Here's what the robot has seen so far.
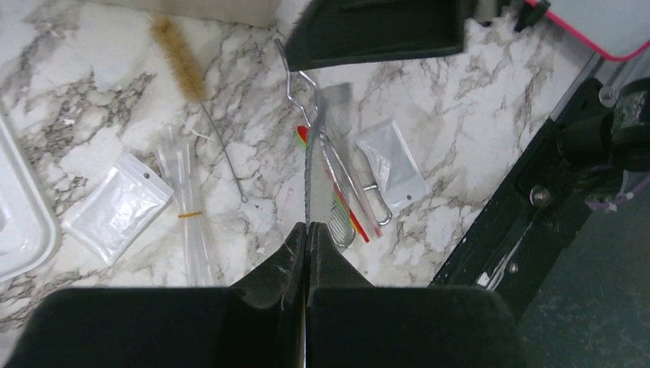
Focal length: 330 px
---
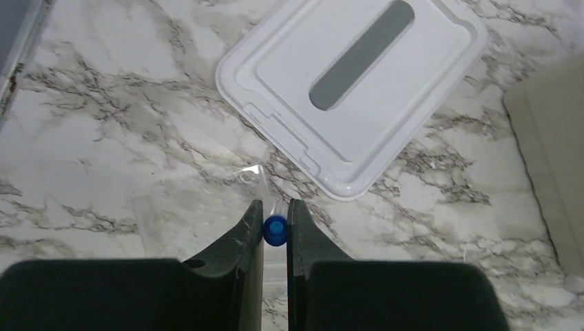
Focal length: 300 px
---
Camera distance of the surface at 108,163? Roughly 12.3 inches
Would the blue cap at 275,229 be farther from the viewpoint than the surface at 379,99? No
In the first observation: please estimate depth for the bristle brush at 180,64 Roughly 13.4 inches
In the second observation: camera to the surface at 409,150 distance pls Roughly 14.1 inches
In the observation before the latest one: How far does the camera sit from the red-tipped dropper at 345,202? Roughly 14.4 inches
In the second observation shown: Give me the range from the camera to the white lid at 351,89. Roughly 13.3 inches
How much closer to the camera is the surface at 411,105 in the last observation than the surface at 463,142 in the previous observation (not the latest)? 2.3 inches
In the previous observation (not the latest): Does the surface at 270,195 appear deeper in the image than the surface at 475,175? No
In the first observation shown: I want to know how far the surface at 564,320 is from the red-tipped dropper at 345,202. Roughly 13.1 inches
